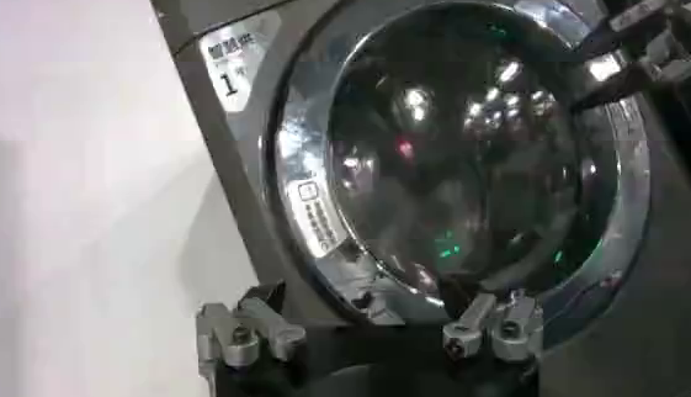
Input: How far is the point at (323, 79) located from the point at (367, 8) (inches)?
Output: 5.4 in
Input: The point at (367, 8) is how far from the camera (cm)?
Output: 62.2 cm
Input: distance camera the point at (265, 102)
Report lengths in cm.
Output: 60.5 cm
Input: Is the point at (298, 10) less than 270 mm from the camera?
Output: no
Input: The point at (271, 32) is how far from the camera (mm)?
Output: 619 mm
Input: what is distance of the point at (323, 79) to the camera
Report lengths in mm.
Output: 604 mm
